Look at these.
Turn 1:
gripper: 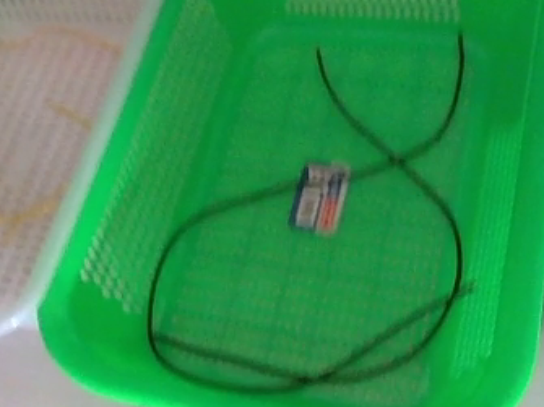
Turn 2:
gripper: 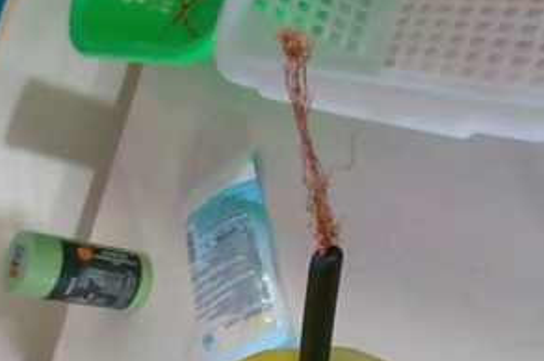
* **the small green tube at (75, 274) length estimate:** 0.115m.
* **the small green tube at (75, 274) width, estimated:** 0.047m.
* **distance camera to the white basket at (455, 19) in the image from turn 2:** 0.444m.
